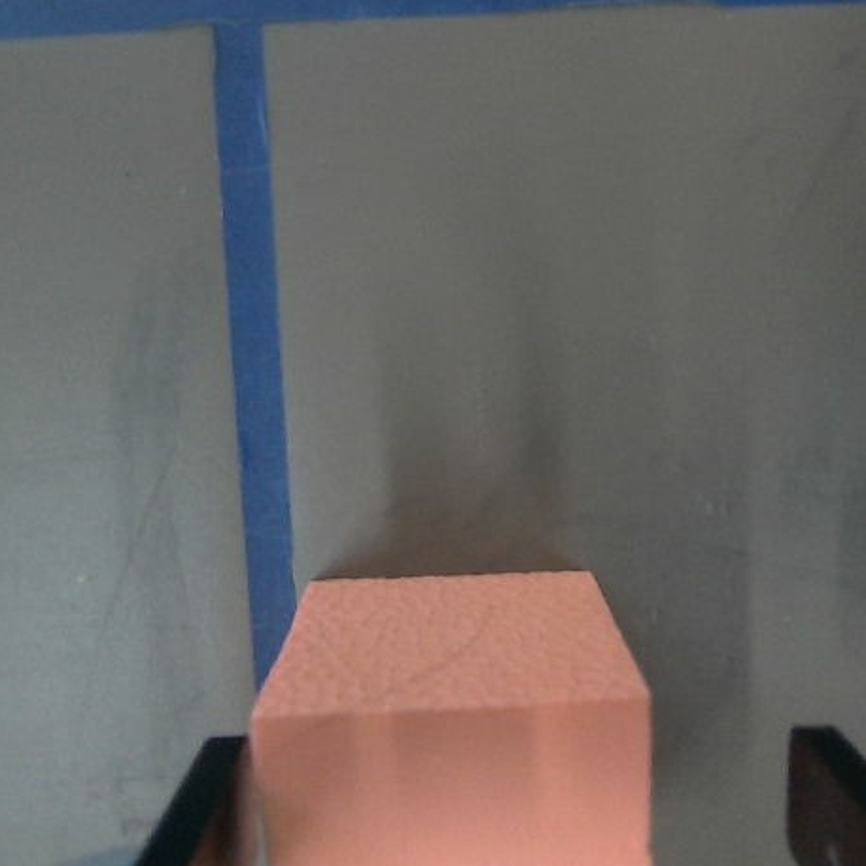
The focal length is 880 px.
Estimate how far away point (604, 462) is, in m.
0.178
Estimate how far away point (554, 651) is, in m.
0.143
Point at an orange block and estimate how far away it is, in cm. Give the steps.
Location: (452, 725)
Edge pixels: (252, 729), (649, 729)
Apparent size = 649 - 252 = 397 px
True size ≈ 5.7 cm
Depth = focal length × true size / apparent size = 880 × 5.7 / 397 = 12.6 cm
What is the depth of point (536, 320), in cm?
17.4
